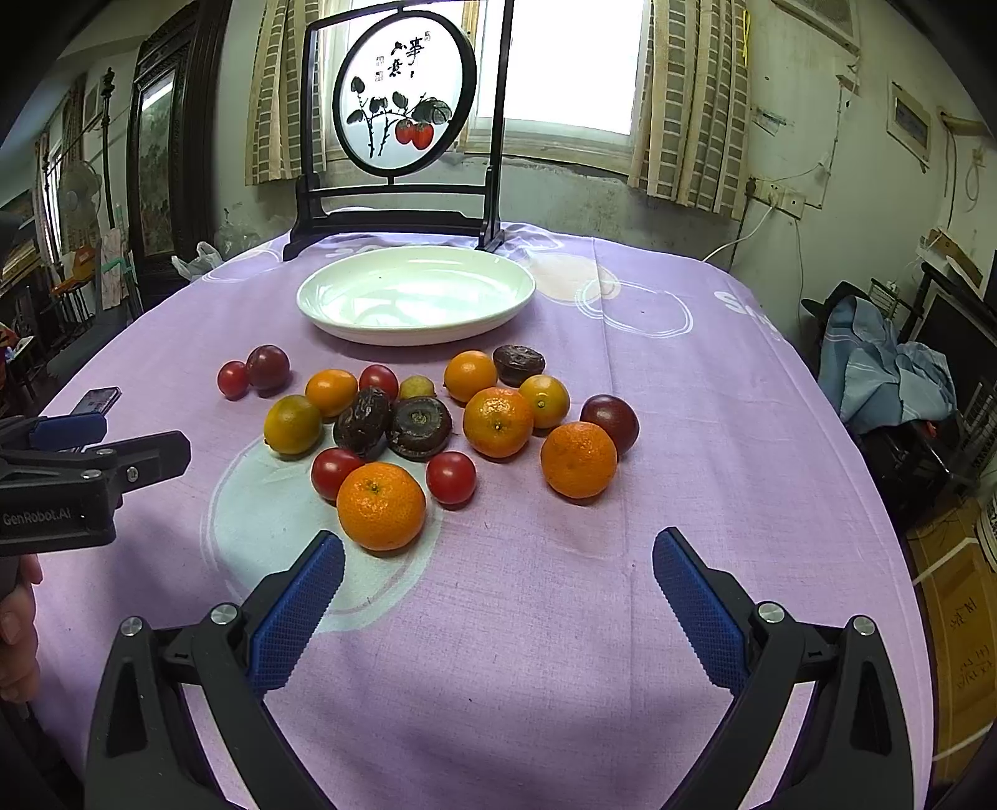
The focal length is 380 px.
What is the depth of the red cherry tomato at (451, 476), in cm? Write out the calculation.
Physical size ≈ 3.1 cm
Edge pixels: (440, 454), (465, 504)
Apparent size = √((465 − 440)² + (504 − 454)²) = 56 px
Distance = focal length × physical size / apparent size = 380 × 3.1 / 56 = 21.0 cm
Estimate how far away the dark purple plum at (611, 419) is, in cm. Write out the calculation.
Physical size ≈ 4.1 cm
Edge pixels: (589, 398), (635, 441)
Apparent size = √((635 − 589)² + (441 − 398)²) = 63 px
Distance = focal length × physical size / apparent size = 380 × 4.1 / 63 = 24.7 cm
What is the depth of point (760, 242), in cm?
92.0
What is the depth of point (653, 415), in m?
0.285
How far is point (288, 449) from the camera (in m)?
0.221
